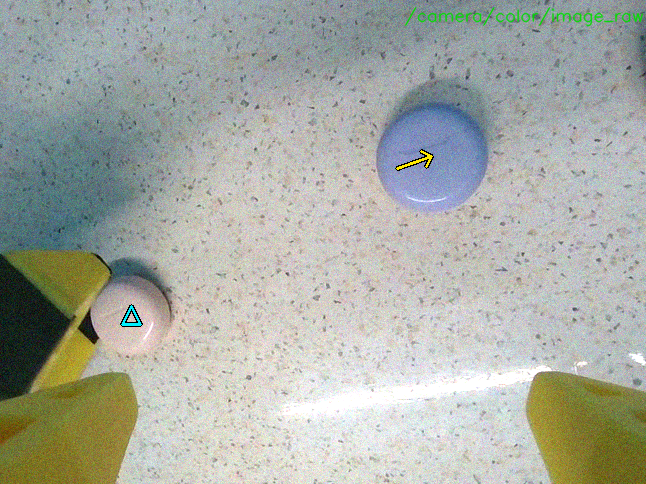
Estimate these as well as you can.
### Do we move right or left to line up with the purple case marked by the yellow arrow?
Right

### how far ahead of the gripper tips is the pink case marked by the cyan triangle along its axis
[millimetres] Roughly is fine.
131 millimeters

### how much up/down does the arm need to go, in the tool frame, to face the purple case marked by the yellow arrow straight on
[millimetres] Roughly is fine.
31 millimeters up

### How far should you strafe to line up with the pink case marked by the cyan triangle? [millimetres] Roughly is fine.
122 millimeters to the left

